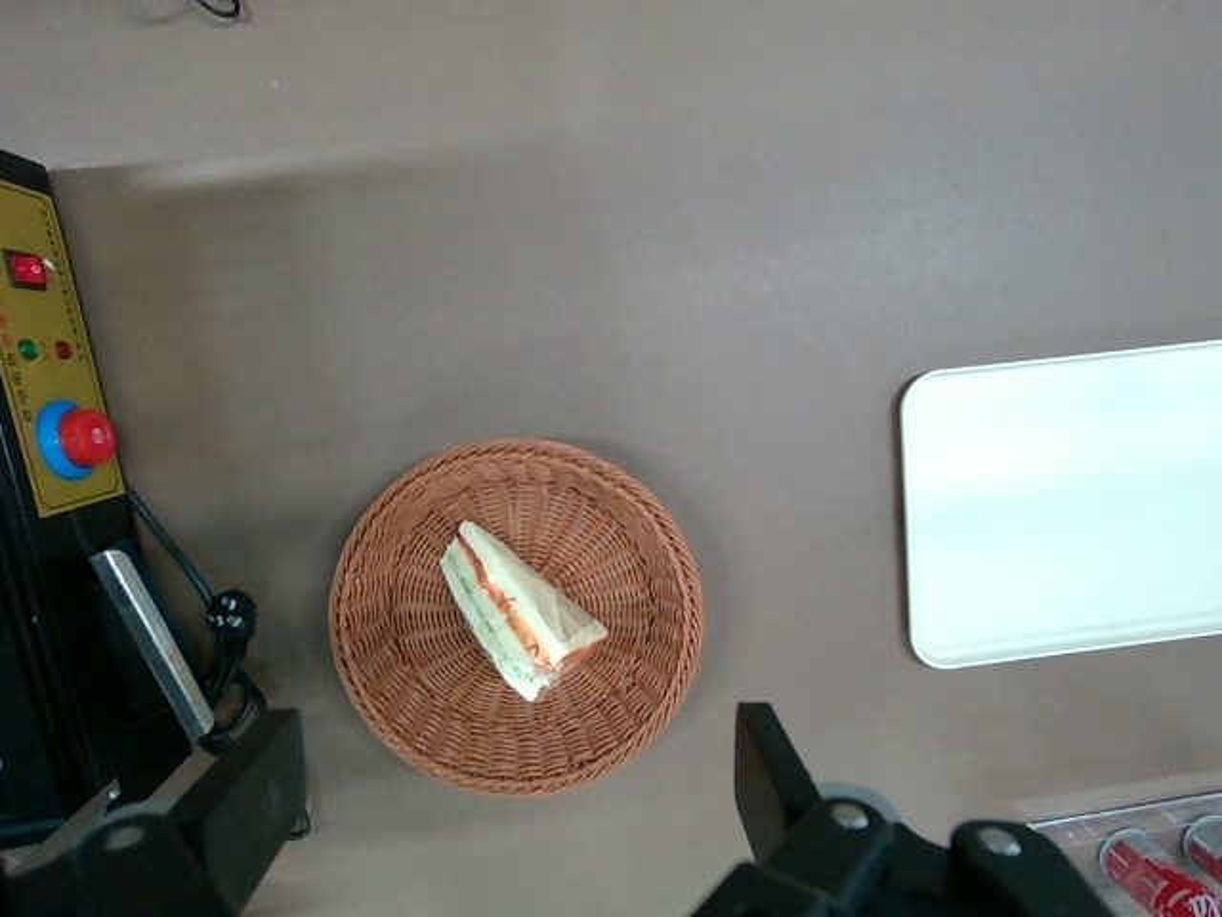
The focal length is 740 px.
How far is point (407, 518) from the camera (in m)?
0.590
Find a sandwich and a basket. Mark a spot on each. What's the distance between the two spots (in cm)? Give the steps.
Sandwich: pixel (527, 625), depth: about 53.0 cm
Basket: pixel (569, 514), depth: about 61.6 cm
Difference in the image plane: about 7.8 cm
Depth difference = 61.6 - 53.0 = 8.6 cm
Straight-line distance = sqrt(difference in the image plane^2 + depth difference^2) = sqrt(7.8^2 + 8.6^2) = 11.6 cm
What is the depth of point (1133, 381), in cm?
63.6
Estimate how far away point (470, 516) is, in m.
0.611
